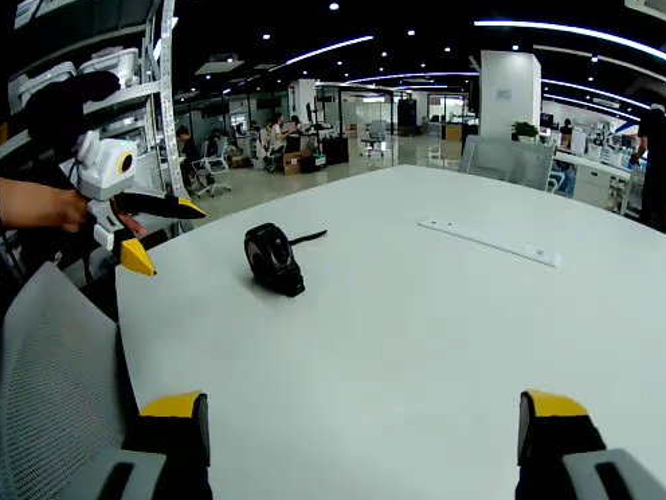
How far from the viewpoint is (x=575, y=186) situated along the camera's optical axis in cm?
224.4

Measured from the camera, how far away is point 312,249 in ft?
1.686

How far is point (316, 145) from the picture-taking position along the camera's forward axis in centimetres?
522.1

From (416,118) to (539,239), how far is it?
5947mm

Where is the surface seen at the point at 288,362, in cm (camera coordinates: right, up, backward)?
(-4.9, -11.7, -28.0)

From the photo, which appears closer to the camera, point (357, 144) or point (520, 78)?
point (520, 78)

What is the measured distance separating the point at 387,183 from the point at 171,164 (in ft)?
2.739

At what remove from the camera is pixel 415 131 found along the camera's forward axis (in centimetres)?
549.4

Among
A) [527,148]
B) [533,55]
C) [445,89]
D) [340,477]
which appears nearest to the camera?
[340,477]

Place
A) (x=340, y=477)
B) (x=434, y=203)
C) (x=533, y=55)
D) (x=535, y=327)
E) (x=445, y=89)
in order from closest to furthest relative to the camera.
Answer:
(x=340, y=477), (x=535, y=327), (x=434, y=203), (x=533, y=55), (x=445, y=89)

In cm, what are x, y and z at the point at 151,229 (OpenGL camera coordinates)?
(-72.7, 8.9, -96.3)

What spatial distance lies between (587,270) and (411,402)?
0.419 m

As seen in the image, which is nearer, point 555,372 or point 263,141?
point 555,372

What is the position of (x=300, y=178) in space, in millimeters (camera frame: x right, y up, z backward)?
(-561, 1192, -4617)

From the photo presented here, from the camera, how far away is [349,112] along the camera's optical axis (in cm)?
581.2

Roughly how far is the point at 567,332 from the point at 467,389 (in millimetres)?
167

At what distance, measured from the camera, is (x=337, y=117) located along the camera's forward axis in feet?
19.417

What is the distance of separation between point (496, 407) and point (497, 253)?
318 millimetres

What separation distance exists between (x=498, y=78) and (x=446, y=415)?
586.9 centimetres

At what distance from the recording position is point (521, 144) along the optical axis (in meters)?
1.014

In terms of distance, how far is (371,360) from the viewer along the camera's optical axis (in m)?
0.272

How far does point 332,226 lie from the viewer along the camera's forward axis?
60.3 centimetres

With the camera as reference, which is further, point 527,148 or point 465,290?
point 527,148
